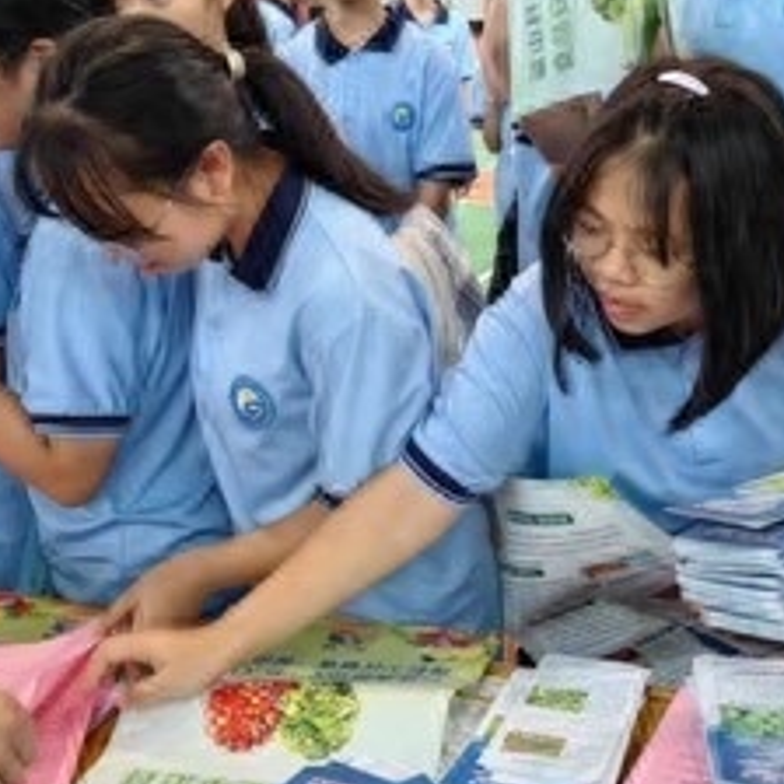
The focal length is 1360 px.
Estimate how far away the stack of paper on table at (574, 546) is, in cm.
137.1
